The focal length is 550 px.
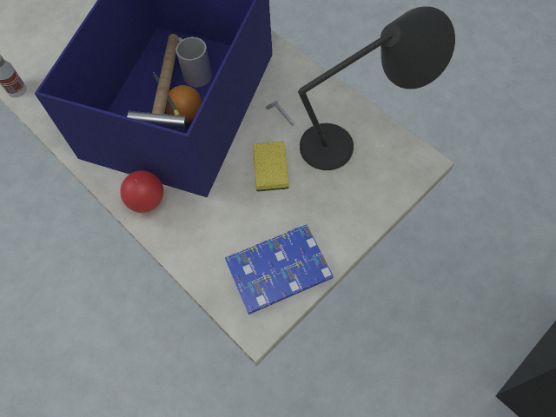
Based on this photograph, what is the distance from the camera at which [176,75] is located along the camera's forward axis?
1.275 metres

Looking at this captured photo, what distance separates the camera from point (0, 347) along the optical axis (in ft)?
6.387

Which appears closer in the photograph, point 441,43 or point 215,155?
point 441,43

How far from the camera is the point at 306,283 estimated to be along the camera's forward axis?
1026 millimetres

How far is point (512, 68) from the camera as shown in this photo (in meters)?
2.429

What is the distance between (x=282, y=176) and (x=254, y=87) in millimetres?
245

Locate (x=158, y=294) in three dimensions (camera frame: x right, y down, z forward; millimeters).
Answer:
(-435, 312, 2015)

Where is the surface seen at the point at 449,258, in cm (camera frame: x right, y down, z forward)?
(63.3, 18.4, 203.9)

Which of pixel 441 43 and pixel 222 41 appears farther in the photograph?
pixel 222 41

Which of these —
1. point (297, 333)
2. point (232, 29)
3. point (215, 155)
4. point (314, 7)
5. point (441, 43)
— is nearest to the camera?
point (441, 43)

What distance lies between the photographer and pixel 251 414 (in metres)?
1.817

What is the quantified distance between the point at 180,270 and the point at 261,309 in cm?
17.6

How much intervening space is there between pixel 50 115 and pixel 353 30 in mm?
1823

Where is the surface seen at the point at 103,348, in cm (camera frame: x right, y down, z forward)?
(-60.9, 49.0, 193.2)

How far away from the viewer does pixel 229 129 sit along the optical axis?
1146 millimetres

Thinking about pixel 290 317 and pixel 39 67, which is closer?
pixel 290 317

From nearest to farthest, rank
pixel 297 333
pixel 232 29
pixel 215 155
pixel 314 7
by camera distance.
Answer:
pixel 215 155
pixel 232 29
pixel 297 333
pixel 314 7

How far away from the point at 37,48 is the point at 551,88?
2.042m

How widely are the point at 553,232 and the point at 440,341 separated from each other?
624 millimetres

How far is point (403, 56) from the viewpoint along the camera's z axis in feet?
3.129

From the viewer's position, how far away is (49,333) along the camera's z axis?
1.963 meters

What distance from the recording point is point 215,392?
72.94 inches

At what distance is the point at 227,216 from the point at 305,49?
1.610 m
